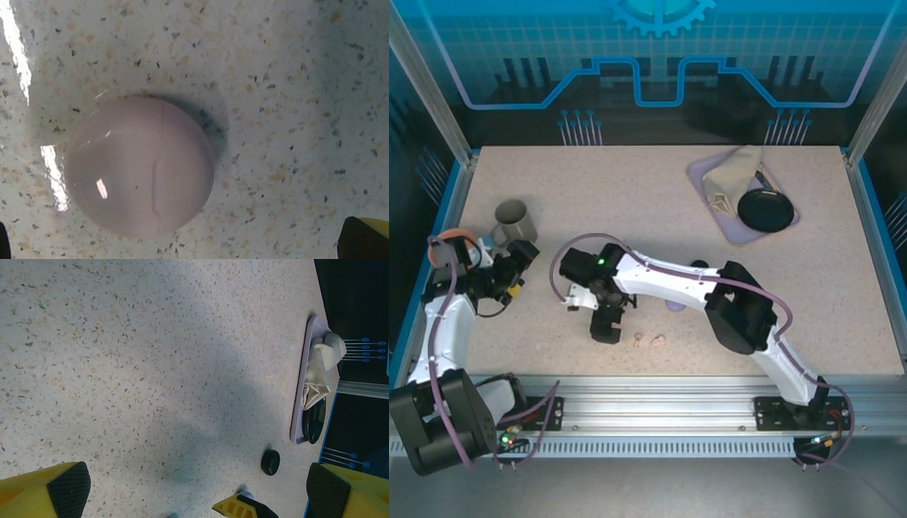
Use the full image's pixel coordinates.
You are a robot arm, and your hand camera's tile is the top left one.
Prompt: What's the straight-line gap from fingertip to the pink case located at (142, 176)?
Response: 2.2 cm

